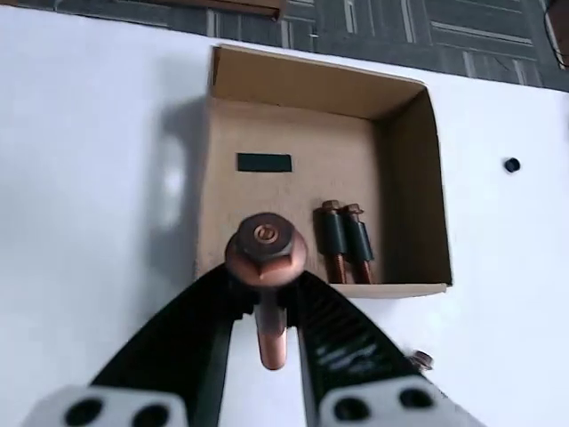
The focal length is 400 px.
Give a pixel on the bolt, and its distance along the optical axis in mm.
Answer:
(265, 250), 112 mm

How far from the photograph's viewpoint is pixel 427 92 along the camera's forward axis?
35.3cm

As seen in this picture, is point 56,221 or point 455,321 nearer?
point 56,221

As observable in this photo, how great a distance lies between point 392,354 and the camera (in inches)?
3.60

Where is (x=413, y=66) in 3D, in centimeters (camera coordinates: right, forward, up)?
(44.1, 137.6, 50.4)

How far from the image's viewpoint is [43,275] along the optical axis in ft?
0.938

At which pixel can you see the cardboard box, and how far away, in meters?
[404, 178], 0.372 meters

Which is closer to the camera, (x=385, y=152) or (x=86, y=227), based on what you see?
(x=86, y=227)

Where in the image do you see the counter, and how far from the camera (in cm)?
(90, 178), 31.5 cm

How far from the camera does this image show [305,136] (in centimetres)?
37.6

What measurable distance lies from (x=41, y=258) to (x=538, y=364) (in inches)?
16.82

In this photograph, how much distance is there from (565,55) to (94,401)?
6.752ft

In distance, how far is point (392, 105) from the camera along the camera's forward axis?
14.84 inches

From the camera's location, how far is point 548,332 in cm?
38.1

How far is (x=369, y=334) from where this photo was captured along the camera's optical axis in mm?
100

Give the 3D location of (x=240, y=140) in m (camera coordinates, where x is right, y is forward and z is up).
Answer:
(-0.040, 0.358, 0.066)

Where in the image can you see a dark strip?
(264,164)

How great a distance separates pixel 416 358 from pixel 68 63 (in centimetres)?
38.1

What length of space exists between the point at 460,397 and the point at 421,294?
10.8cm

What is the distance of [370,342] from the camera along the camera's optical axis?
0.097 metres

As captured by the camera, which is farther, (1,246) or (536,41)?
(536,41)
